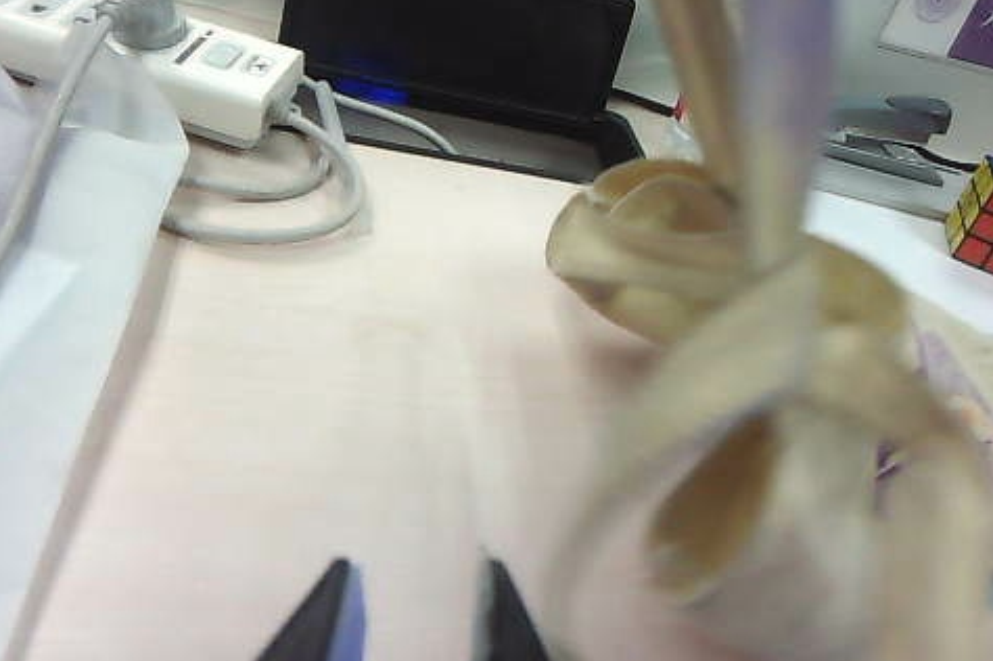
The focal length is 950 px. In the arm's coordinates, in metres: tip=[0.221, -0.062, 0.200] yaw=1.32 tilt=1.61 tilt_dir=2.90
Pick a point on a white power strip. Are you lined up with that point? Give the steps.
White power strip: at (226, 78)
Where the gripper would land if lowered vertically: below the image
Gap right in the image ~ -0.115 m
Gap up in the image ~ 0.384 m
Image right, in the arm's axes = (cos(yaw), sin(yaw)) = (cos(1.32), sin(1.32)) = (0.248, 0.969)
Image up, in the arm's axes = (-sin(yaw), cos(yaw)) = (-0.969, 0.248)
Move = gap right * image right + gap up * image up = -0.115 * (0.248, 0.969) + 0.384 * (-0.969, 0.248) = (-0.401, -0.016) m
Target = tip + move = (0.221, -0.062) + (-0.401, -0.016) = (-0.180, -0.078) m
Distance to move = sqrt((-0.401)**2 + (-0.016)**2) = 0.401 m
Lined up (within 0.02 m)? 0.401 >= 0.02, so no
